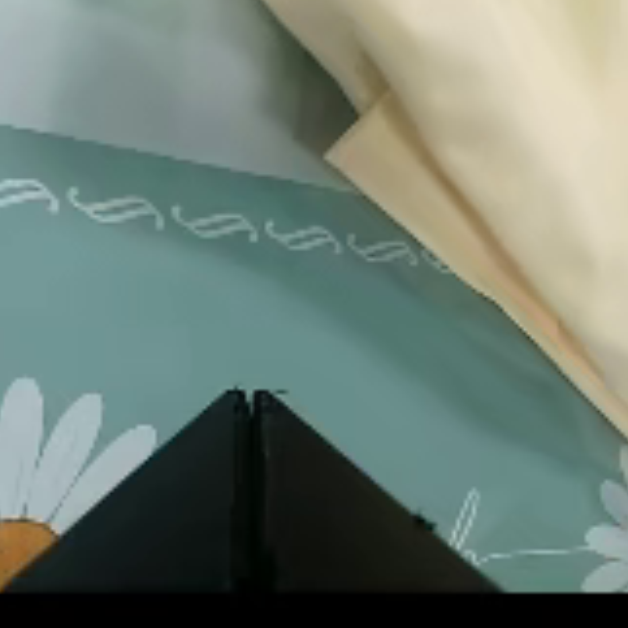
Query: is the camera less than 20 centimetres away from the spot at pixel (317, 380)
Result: no
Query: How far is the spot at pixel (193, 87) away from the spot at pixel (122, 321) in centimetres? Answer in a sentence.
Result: I get 7.8 centimetres.
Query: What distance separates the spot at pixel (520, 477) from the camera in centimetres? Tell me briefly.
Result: Estimated at 39.5 centimetres.
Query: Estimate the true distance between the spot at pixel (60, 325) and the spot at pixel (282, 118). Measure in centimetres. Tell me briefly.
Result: Best guess: 10.3 centimetres.
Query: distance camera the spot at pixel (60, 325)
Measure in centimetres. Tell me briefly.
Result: Around 27.9 centimetres.
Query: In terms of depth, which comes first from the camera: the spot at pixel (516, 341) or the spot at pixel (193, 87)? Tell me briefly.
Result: Closer: the spot at pixel (193, 87)
